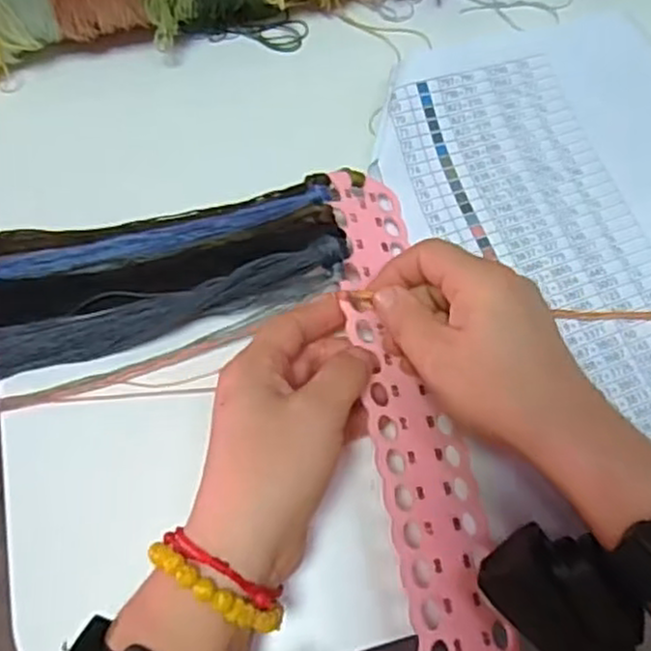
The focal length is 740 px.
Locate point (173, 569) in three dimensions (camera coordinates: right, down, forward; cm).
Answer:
(-5.4, 8.7, 28.1)

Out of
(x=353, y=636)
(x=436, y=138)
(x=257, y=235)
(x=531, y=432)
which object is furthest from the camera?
(x=436, y=138)

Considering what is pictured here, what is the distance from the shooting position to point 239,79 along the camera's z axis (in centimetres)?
46.6

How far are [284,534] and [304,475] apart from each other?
0.076 feet

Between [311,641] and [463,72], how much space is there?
0.320 m

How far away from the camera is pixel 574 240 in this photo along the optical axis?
41.7 centimetres

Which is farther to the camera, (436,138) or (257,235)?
(436,138)

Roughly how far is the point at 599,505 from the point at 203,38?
0.359 m

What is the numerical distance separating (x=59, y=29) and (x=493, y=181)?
0.884 ft

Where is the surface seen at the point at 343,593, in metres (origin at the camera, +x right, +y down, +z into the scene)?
(0.009, 0.122, 0.356)

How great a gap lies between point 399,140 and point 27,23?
0.221m

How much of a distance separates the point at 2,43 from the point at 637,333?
15.61 inches

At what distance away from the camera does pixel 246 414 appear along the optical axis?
0.307 meters

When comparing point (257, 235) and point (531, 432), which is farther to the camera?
point (257, 235)

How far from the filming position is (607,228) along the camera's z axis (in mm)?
420

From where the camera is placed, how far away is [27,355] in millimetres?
385

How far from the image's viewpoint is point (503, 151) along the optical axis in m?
0.435

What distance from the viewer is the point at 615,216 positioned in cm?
42.2

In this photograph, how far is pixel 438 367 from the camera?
12.47 inches

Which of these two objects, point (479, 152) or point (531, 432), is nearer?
point (531, 432)

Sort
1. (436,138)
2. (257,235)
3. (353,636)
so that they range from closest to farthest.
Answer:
(353,636) → (257,235) → (436,138)

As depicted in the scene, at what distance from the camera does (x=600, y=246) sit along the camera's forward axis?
41.6 cm

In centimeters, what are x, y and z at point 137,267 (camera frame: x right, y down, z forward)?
(-10.0, -3.2, 39.9)
